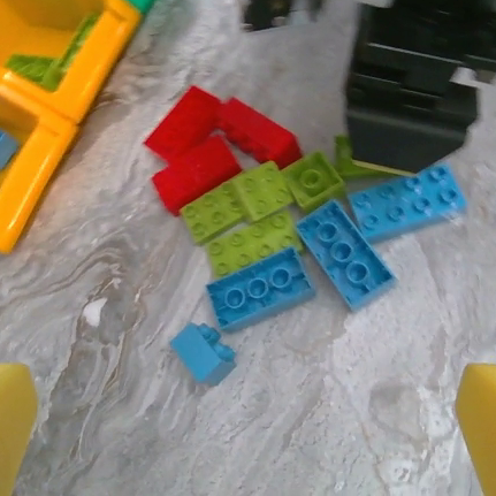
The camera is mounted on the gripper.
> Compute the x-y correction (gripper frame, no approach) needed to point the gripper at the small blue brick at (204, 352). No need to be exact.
Go 2 cm left and 12 cm down.
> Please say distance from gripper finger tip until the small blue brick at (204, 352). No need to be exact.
It's 18 cm.
